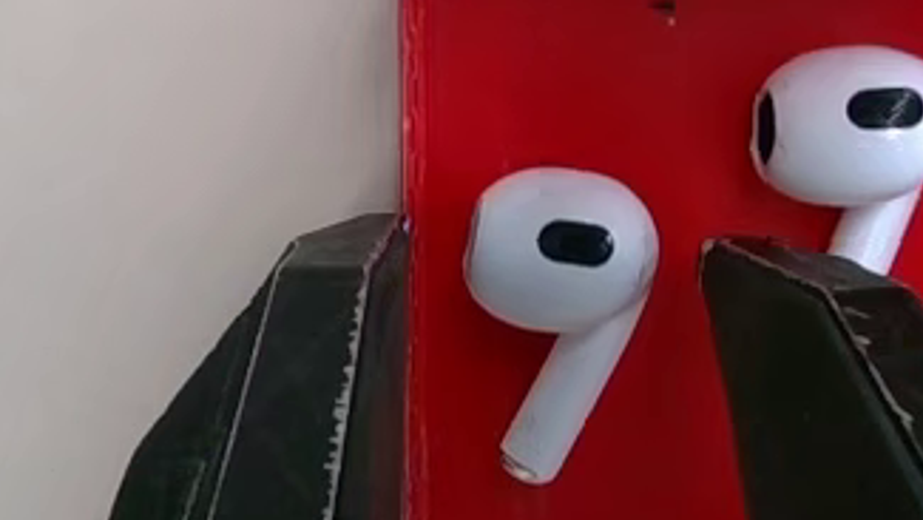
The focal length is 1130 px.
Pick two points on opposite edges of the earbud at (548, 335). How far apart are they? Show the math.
Physical size ≈ 3.1 cm
Endpoints: (524, 482), (576, 171)
Size in the image = √((576 − 524)² + (482 − 171)²) = 315 px
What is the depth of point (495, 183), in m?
0.108
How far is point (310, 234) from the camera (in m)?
0.106
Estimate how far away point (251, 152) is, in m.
0.106
